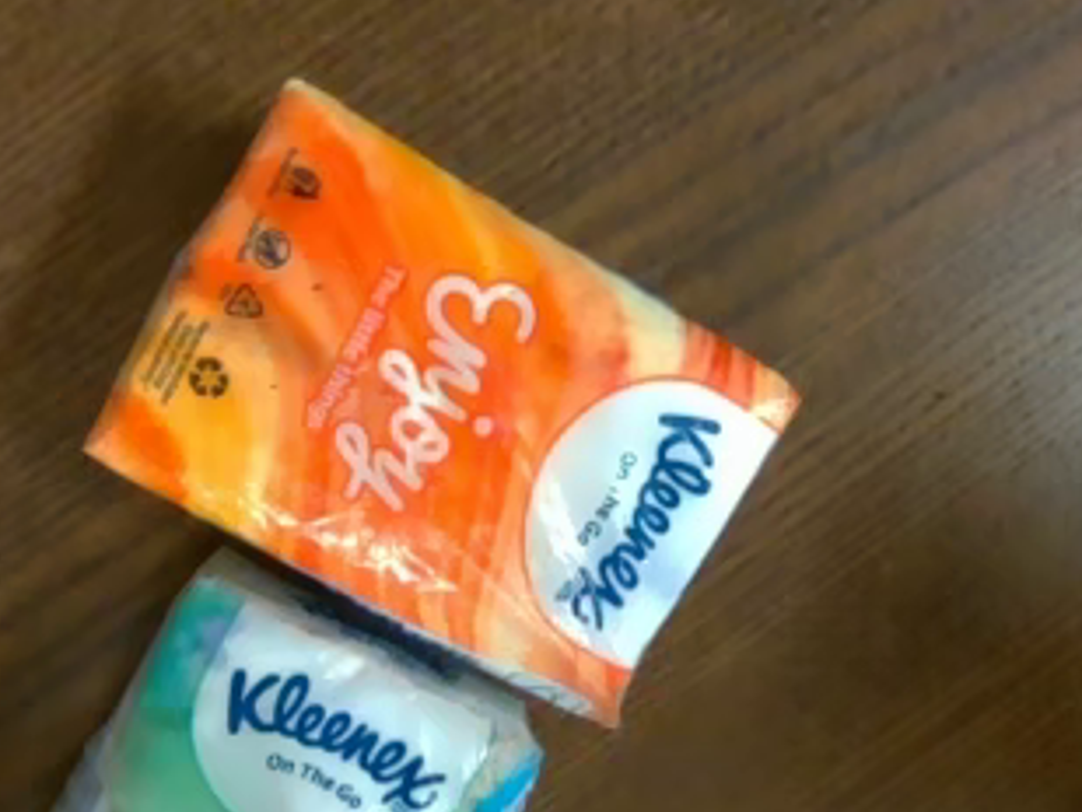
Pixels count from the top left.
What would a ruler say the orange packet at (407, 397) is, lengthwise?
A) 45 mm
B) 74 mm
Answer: B)
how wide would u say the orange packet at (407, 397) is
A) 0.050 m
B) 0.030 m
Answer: A)
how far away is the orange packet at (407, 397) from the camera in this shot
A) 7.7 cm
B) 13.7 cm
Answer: B)
